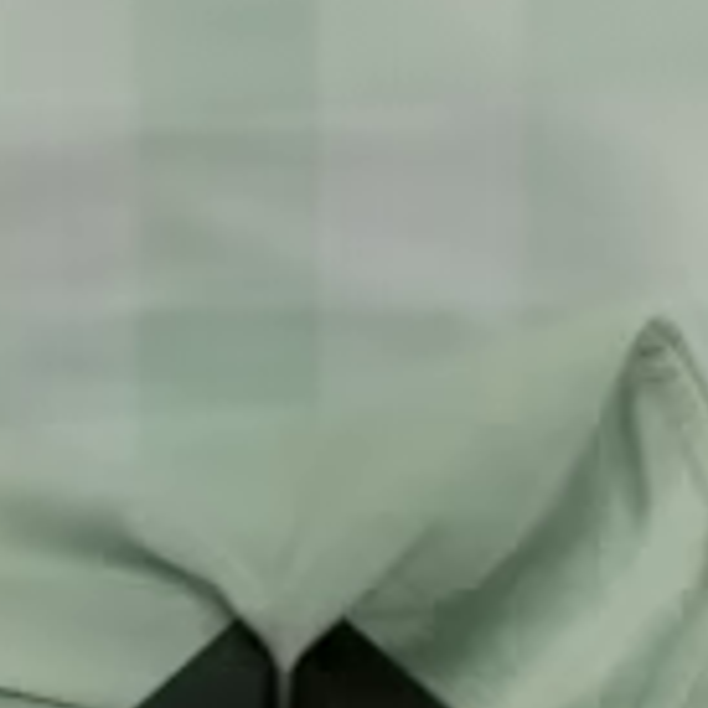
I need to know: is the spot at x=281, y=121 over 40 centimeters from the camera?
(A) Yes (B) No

B

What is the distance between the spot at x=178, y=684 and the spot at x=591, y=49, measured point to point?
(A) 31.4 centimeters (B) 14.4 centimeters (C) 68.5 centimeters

B

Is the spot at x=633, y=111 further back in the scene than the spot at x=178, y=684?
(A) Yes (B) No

A

